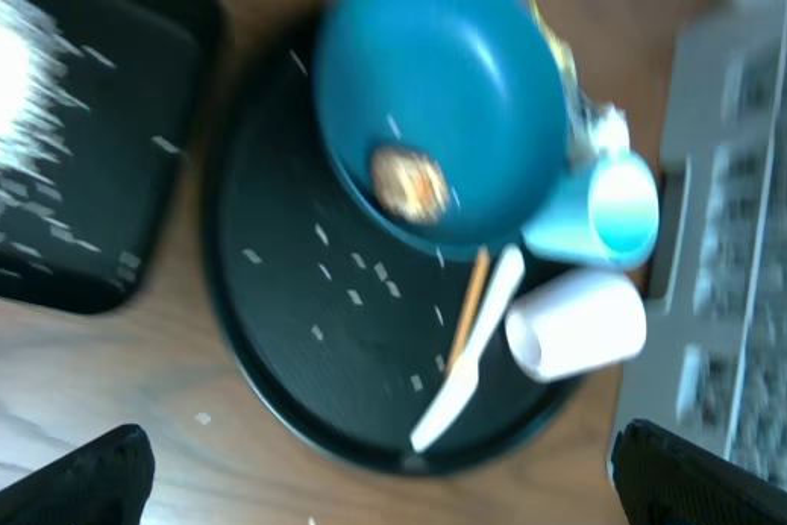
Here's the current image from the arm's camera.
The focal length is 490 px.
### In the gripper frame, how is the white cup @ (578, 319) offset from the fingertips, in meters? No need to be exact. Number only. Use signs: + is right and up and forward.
0.14, -0.12, 0.24

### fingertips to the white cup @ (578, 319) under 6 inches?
no

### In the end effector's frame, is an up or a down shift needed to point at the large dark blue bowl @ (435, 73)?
up

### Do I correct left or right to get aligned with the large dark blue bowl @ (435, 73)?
right

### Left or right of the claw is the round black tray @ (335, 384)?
left

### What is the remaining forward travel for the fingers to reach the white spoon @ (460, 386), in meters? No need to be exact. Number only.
0.23

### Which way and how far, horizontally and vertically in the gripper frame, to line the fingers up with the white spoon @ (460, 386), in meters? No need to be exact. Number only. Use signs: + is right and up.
0.06, -0.17

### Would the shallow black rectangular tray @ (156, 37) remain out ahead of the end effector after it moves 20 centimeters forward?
yes

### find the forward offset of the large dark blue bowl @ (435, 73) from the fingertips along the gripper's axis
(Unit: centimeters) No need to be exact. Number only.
33

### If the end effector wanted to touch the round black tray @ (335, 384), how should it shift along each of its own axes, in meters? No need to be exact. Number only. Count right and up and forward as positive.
-0.03, -0.15, 0.20

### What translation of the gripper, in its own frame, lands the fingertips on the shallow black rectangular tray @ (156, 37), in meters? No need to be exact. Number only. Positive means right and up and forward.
-0.13, 0.07, 0.25

